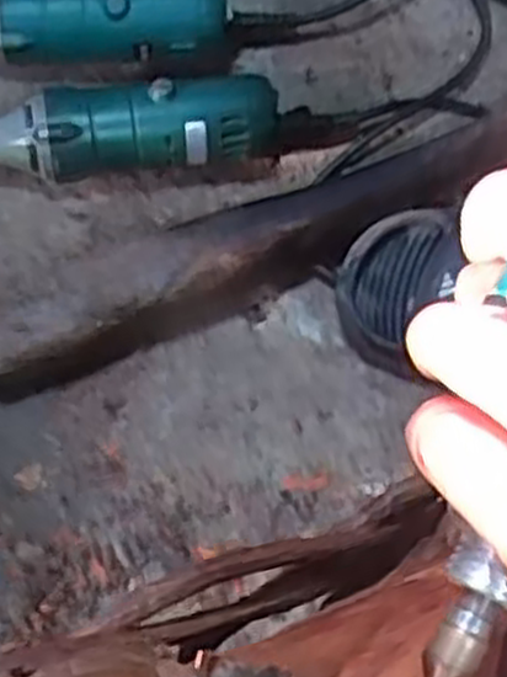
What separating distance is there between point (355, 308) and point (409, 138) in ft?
0.447

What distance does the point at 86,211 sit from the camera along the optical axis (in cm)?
63.4

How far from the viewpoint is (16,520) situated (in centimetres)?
57.6

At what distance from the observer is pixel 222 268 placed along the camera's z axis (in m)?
0.585

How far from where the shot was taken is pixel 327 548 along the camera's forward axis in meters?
0.388

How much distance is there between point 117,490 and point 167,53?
281 millimetres

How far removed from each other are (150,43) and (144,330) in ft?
0.616

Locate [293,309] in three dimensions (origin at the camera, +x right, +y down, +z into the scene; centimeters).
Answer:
(2.5, -1.8, 64.2)

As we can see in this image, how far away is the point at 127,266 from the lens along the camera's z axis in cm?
57.6

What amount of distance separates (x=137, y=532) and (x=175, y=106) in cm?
26.1

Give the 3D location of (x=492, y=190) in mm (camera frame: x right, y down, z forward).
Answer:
(46, -28, 195)

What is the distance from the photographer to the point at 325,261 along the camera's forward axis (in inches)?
24.78

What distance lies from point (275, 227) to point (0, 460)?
0.722ft

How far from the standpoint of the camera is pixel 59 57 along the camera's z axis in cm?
63.9

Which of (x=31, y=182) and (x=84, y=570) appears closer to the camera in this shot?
(x=84, y=570)

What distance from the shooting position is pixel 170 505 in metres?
0.590

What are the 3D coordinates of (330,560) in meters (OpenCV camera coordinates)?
(0.031, 0.090, 0.389)

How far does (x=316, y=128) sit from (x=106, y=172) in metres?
0.142

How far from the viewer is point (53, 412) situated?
1.953 feet
